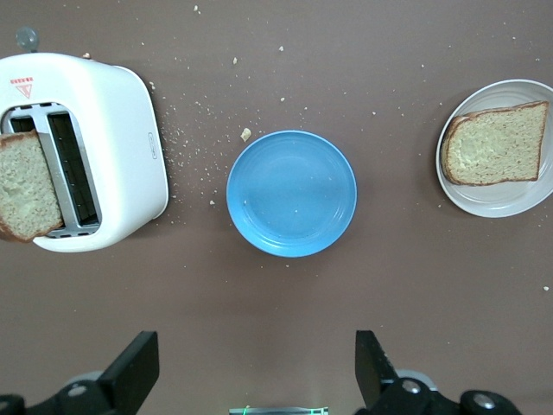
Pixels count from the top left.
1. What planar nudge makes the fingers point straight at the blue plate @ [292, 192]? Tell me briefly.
3.0cm to the right and 6.0cm up in the gripper's frame.
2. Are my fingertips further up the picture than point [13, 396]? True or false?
True.
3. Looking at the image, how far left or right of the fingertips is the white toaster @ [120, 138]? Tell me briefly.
About 17.7cm to the left, I think.
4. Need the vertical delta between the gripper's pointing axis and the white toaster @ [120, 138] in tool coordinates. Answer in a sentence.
Move 12.7cm up.
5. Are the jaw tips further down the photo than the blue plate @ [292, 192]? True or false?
True.
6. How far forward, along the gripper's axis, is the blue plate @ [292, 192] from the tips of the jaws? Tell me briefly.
37.0cm more.
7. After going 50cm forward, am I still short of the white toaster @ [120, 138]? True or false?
False
